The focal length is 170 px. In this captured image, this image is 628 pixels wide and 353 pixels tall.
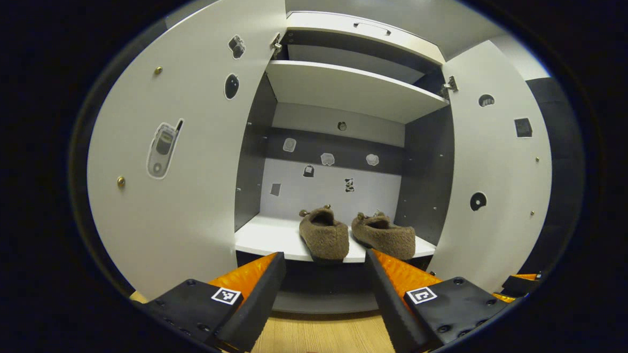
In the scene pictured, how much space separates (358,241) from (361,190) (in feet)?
0.745

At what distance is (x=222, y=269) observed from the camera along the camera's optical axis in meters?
0.231

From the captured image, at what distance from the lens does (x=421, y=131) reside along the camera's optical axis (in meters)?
0.459

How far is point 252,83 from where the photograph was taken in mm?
267

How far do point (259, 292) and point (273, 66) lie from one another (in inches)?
16.89

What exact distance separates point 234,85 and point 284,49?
306mm

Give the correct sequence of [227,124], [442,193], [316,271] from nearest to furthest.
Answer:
[227,124] → [442,193] → [316,271]

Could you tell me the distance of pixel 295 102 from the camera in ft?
1.661

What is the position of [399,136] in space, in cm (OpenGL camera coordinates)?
(31.1, 16.6, -55.8)

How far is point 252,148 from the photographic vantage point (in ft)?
1.298

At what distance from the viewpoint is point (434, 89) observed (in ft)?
1.188

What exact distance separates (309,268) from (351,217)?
26.0 cm

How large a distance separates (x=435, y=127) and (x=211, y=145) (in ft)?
1.771

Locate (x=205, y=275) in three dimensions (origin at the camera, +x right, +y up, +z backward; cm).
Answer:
(-16.3, -16.4, -17.2)

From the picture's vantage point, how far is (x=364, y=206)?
0.586m

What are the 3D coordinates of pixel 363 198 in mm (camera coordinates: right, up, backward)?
(174, -88, -581)

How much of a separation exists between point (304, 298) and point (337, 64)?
2.662ft

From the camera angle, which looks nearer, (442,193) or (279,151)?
(442,193)

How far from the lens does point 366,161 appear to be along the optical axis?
0.564 m

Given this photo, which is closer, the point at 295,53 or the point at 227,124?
the point at 227,124

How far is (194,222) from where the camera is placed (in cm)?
16.8

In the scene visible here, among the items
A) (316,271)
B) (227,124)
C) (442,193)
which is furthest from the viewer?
(316,271)
